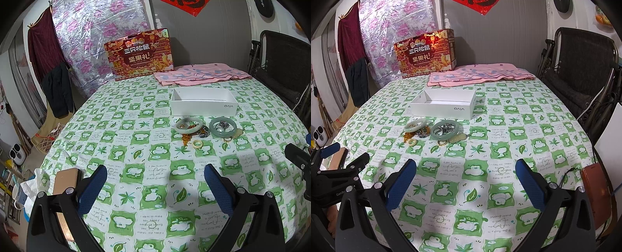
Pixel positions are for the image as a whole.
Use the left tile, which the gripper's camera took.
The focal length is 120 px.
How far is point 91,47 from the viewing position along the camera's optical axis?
63.6 centimetres

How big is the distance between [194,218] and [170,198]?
0.171ft

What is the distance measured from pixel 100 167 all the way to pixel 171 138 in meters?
0.19

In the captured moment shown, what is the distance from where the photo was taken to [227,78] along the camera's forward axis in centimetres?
46.3

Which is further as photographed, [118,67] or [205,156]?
[118,67]

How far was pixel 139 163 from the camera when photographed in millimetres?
229

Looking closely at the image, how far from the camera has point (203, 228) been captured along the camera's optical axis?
120 mm

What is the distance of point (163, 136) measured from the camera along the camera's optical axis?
0.897 feet

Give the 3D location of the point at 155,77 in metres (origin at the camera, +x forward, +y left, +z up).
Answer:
(0.571, 0.004, 0.282)

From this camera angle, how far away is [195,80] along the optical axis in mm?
468

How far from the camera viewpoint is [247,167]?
174 mm

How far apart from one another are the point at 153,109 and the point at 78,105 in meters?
1.00

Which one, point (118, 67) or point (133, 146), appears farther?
point (118, 67)

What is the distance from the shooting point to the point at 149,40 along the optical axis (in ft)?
1.71

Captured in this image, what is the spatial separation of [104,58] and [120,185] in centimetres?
88.1

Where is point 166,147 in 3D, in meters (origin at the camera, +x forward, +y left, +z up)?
(0.249, -0.021, -0.033)

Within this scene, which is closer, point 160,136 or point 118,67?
point 160,136
